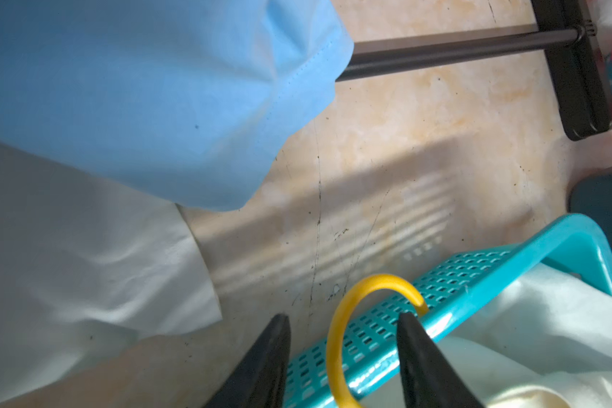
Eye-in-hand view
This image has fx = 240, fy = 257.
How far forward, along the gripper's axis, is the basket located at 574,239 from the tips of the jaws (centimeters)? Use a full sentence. Along the tool axis, the basket located at 574,239 sits beyond the tool tip by 7.3 centimeters.
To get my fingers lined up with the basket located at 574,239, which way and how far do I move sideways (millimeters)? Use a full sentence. For the fingers to line up with the basket located at 574,239, the hand should shift 161 millimeters right.
